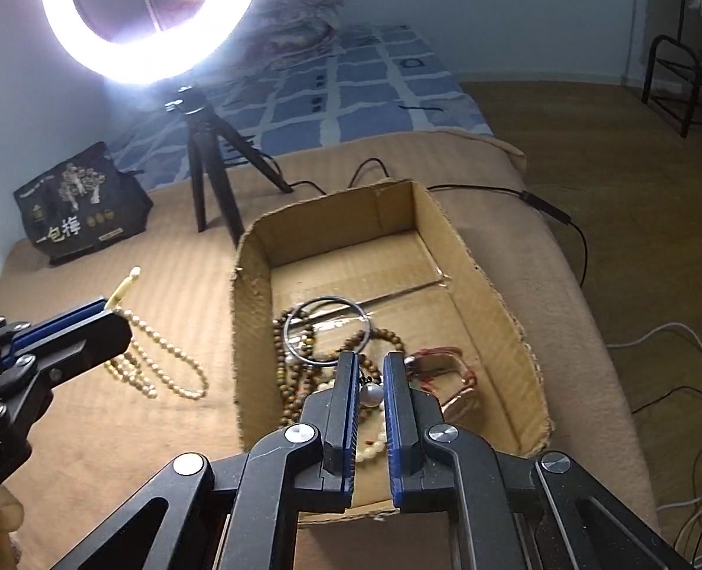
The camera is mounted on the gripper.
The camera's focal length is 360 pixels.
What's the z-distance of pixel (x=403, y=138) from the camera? 0.490 meters
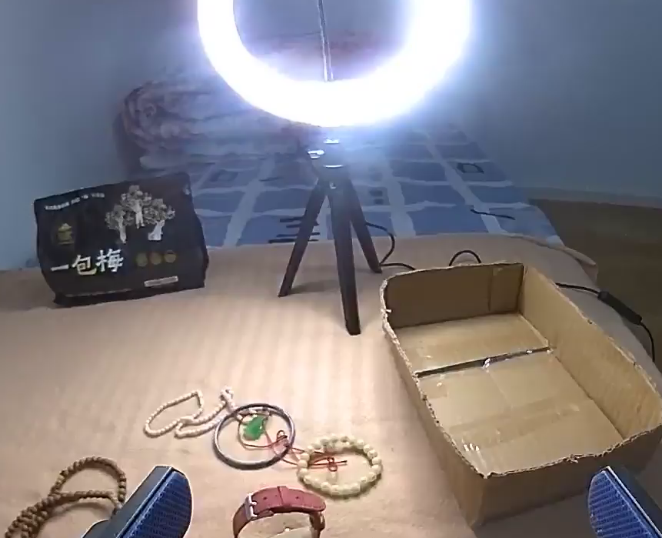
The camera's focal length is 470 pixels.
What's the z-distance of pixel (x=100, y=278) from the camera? 0.583 meters
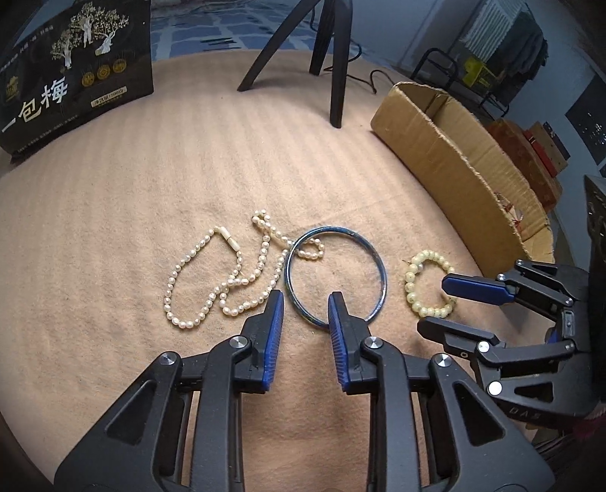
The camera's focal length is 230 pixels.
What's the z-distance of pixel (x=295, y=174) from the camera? 0.178 meters
